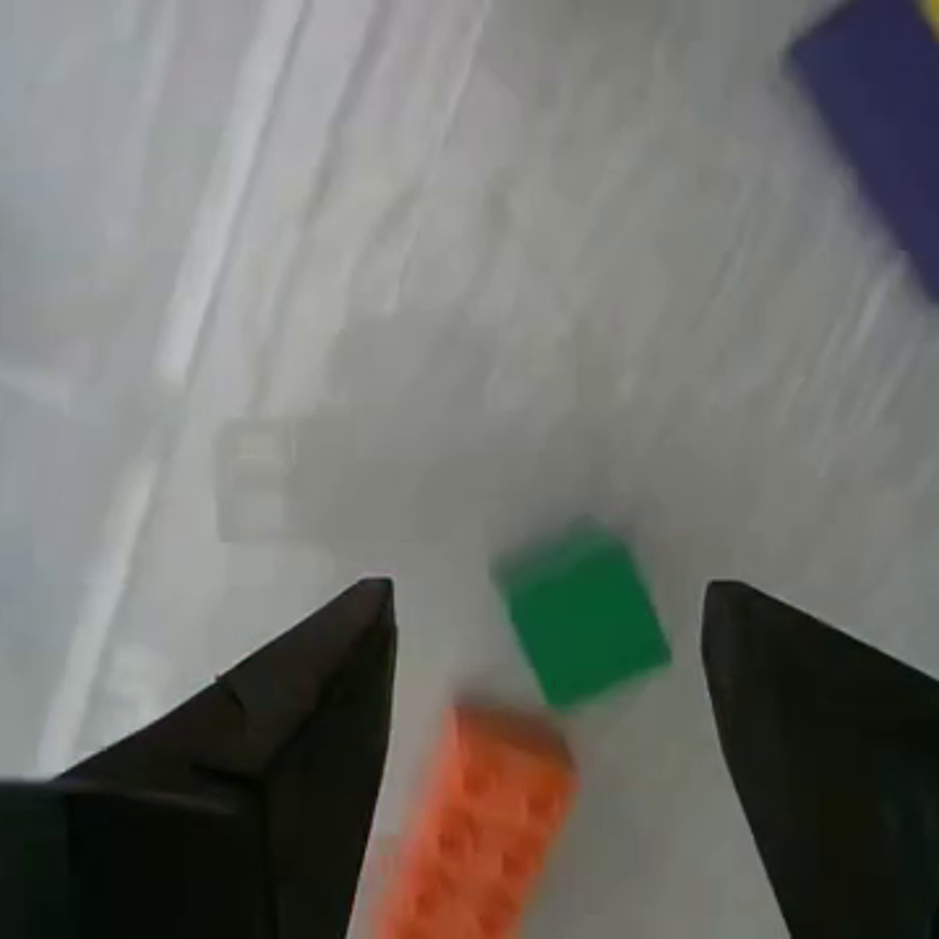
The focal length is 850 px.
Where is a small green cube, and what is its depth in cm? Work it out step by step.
Pixel: (580, 619)
Edges: (550, 540), (612, 684)
Apparent size = sqrt((612 - 550)^2 + (684 - 540)^2) = 157 px
Physical size ≈ 3.7 cm
Distance = focal length * physical size / apparent size = 850 * 3.7 / 157 = 20.0 cm
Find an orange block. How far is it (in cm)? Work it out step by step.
Pixel: (462, 815)
Edges: (418, 809), (543, 862)
Apparent size = sqrt((543 - 418)^2 + (862 - 809)^2) = 136 px
Physical size ≈ 3.4 cm
Distance = focal length * physical size / apparent size = 850 * 3.4 / 136 = 21.2 cm
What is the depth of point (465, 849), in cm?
20.3
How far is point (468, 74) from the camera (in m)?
0.198
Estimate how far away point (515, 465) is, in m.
0.211
